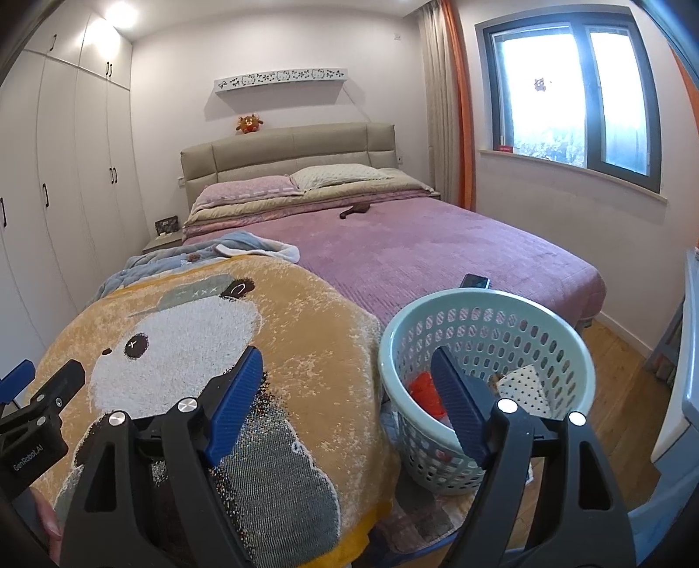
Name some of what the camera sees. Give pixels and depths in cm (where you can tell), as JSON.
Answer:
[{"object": "red scrap", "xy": [422, 389], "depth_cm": 35.7}, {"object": "bed", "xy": [415, 249], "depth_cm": 96.2}, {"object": "phone", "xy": [475, 281]}, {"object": "mint basket", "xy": [485, 306], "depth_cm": 36.5}]

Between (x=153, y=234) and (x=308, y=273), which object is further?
(x=153, y=234)

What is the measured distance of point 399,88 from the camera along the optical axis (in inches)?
83.41

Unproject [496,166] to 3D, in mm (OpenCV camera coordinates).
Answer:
(1186, -943, 1783)

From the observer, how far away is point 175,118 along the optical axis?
162.4 cm

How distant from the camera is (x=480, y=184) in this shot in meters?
2.01

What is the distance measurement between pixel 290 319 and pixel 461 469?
26.1 centimetres

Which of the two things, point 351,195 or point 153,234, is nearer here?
point 351,195

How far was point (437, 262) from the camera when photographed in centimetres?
85.7

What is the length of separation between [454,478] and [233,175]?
2.20 metres

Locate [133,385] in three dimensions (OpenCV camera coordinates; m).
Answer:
(-0.243, 0.114, 0.214)

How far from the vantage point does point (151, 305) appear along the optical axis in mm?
352

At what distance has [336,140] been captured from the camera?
6.714 ft

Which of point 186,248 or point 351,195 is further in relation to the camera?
point 351,195

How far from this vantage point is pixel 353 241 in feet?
3.55

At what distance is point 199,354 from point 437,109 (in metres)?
2.69

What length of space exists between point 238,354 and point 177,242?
1.98 meters

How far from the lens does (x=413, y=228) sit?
3.939 ft
